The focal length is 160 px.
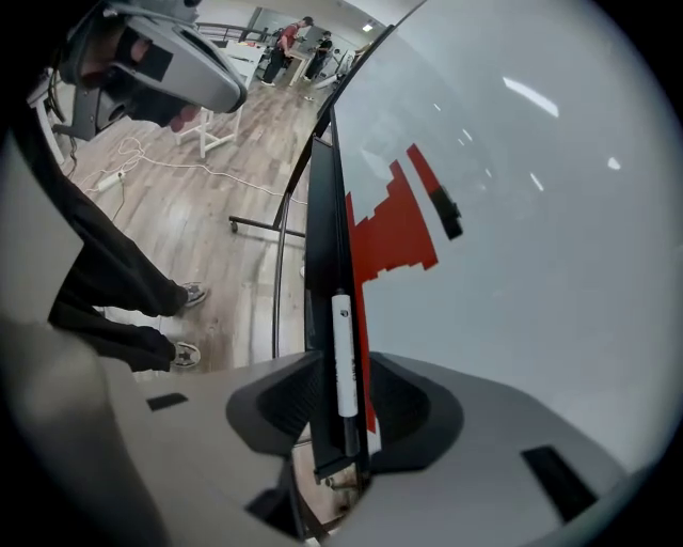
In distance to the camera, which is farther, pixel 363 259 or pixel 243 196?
pixel 243 196

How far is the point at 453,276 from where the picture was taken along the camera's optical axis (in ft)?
0.261

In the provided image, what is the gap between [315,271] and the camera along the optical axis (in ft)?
0.488

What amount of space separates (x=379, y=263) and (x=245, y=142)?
1.838 metres

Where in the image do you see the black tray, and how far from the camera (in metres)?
(319, 256), 0.157 metres

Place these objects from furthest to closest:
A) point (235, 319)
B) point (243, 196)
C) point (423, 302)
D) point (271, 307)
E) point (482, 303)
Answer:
point (243, 196)
point (271, 307)
point (235, 319)
point (423, 302)
point (482, 303)

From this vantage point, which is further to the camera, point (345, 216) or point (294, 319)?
point (294, 319)

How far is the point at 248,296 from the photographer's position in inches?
31.83

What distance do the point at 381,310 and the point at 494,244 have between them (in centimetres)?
8.7

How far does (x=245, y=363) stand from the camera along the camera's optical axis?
0.690 meters

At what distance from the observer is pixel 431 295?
8.9cm

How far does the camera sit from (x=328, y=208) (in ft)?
0.623

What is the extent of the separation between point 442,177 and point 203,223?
1164 millimetres

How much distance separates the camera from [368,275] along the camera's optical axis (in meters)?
0.142

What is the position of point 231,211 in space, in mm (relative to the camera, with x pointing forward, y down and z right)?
(888, -410, -744)

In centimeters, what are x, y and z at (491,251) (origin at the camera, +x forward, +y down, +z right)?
(6.3, -1.1, 7.2)

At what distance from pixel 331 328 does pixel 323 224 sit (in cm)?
11.1

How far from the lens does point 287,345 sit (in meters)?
0.833

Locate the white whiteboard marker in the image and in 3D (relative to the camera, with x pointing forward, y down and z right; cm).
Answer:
[343,343], at (12.8, 5.8, -0.2)
